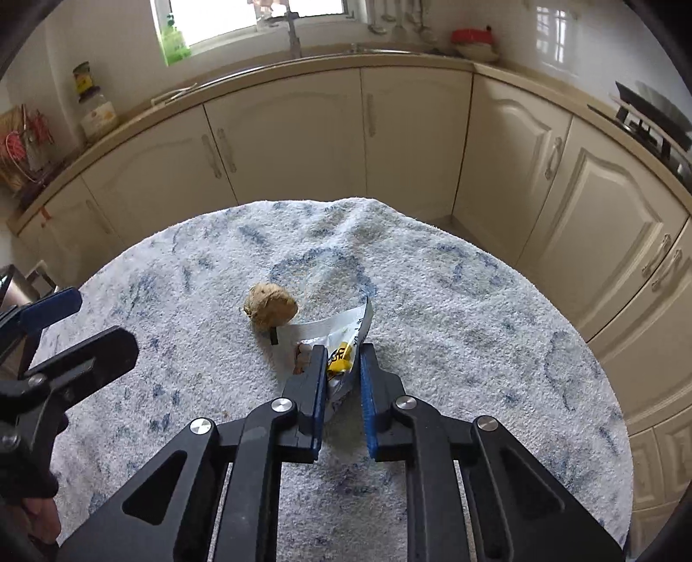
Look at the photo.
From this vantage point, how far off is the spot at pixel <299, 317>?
0.143 meters
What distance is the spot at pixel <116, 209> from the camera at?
0.564 meters
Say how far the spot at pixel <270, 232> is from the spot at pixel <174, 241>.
0.095 meters
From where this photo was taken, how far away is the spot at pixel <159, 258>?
0.191 meters
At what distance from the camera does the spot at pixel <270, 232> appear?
0.190 meters
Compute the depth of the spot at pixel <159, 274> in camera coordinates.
0.178 meters
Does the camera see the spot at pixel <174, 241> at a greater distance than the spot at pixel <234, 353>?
yes
